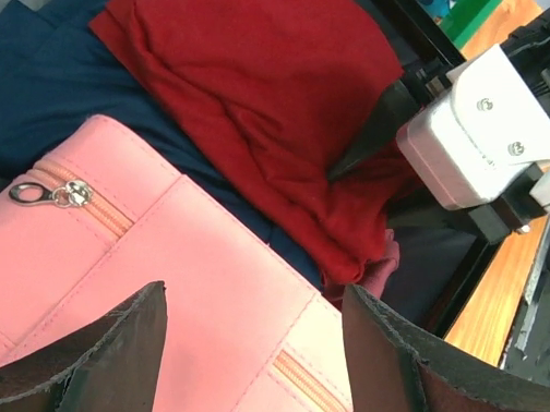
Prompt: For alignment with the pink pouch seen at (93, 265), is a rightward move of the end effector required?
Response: No

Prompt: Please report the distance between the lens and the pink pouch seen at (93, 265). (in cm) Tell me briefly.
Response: Maybe 19.4 cm.

